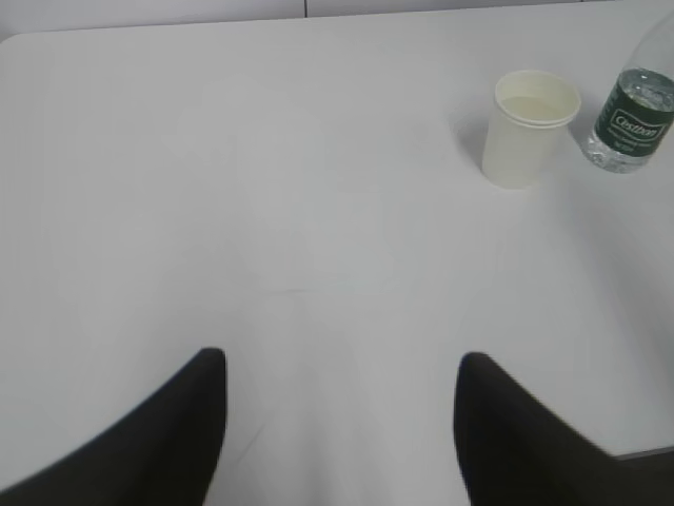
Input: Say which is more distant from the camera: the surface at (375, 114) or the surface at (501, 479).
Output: The surface at (375, 114)
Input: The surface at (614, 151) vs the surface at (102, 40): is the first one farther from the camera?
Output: No
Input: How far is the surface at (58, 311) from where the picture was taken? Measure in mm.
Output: Roughly 396 mm
